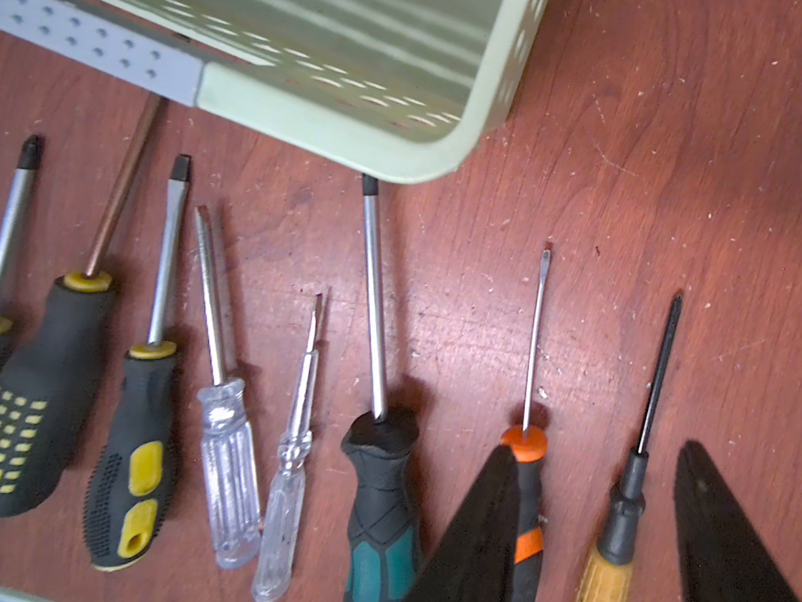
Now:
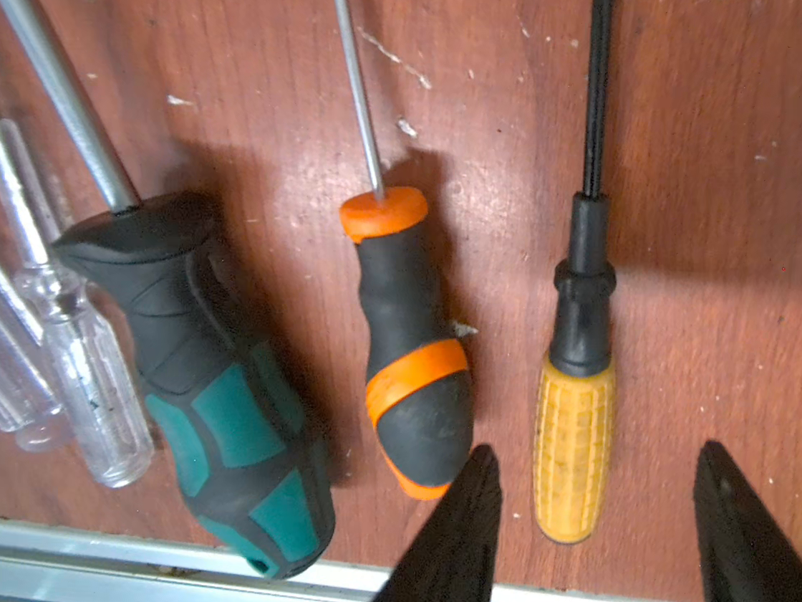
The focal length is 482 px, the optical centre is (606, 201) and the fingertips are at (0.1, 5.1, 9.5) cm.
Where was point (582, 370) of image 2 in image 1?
[617, 560]
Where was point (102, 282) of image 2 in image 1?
[362, 466]
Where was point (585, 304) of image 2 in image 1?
[628, 518]
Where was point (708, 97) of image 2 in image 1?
[708, 406]
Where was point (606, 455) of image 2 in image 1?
out of view
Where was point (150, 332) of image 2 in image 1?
[375, 500]
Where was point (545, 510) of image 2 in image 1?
out of view
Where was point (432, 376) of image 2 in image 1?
[530, 552]
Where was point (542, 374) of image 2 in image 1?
[589, 558]
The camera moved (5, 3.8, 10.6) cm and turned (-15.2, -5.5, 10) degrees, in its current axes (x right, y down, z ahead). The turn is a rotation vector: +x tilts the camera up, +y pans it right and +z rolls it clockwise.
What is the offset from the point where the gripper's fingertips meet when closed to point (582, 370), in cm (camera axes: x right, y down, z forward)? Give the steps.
Match in image 1: (617, 560)
Lens distortion: small
With the camera's turn undone = (617, 560) rotated by (15.2, 5.5, -10) degrees = (703, 384)
Shift in x = 703 - 582 = 121 px
Pixels from centre = 703 - 606 = 97 px
Depth = (focal length * move right - pixels from centre * move ahead) / shift = (482 * 5 - 97 * 10.6) / 121 = (2410 - 1028.2) / 121 = 1381.8 / 121 = 11.4 cm
Right of the camera: about -0.6 cm
Down from the camera: about 3.7 cm
From the fingertips = (right, down, depth) - fingertips = (-0.6, 3.7, 11.4) - (0.1, 5.1, 9.5) = (-0.7, -1.4, 1.9) cm
Between the fingers? no
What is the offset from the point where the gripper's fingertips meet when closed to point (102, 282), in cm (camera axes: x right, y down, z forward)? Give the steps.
Match in image 1: (362, 466)
Lens distortion: small
With the camera's turn undone = (362, 466) rotated by (15.2, 5.5, -10) degrees = (471, 340)
Shift in x = 471 - 102 = 369 px
Pixels from centre = 471 - 606 = -135 px
Depth = (focal length * move right - pixels from centre * move ahead) / shift = (482 * 5 - (-135) * 10.6) / 369 = (2410 - (-1431)) / 369 = 3841 / 369 = 10.4 cm
Right of the camera = (x - centre x) * depth / focal length = (102 - 606) * 10.4 / 482 = -10.9 cm
Down from the camera = (y - centre y) * depth / focal length = (282 - 201) * 10.4 / 482 = 1.7 cm
From the fingertips = (right, down, depth) - fingertips = (-10.9, 1.7, 10.4) - (0.1, 5.1, 9.5) = (-11.0, -3.4, 0.9) cm
Between the fingers? no
